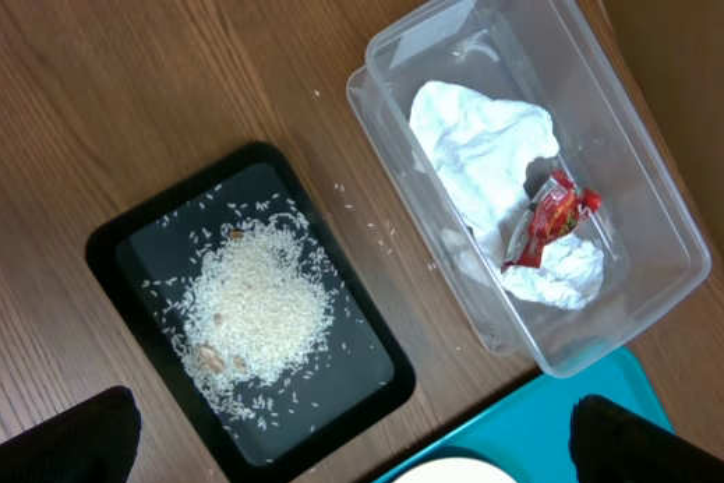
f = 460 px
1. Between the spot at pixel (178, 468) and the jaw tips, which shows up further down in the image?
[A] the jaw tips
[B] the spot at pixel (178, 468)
B
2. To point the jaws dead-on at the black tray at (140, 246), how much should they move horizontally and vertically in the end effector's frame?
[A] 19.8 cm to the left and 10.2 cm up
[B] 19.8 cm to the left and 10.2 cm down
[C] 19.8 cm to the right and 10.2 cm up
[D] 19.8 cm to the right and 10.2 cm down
B
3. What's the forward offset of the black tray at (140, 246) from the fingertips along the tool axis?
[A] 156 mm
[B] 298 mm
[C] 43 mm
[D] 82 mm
B
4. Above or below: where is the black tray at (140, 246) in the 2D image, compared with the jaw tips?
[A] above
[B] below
A
